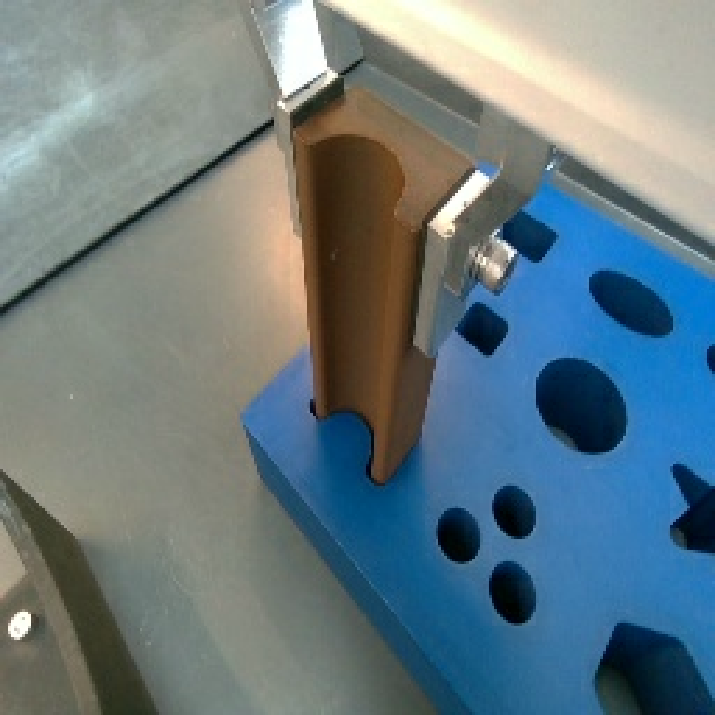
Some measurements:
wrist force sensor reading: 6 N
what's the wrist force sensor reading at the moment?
the wrist force sensor reads 6 N.
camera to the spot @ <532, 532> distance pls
From the viewpoint of this photo, the spot @ <532, 532> is 17.9 cm away.
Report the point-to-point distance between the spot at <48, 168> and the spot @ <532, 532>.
The vector from the spot at <48, 168> to the spot @ <532, 532> has a length of 38.0 cm.
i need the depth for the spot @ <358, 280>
Measured from the camera, the spot @ <358, 280> is 15.0 cm away.
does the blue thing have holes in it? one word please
yes
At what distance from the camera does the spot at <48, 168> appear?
In camera coordinates, the spot at <48, 168> has a depth of 33.3 cm.
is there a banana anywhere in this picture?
no, there's no banana in view.
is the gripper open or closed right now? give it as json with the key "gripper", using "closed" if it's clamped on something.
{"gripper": "closed"}
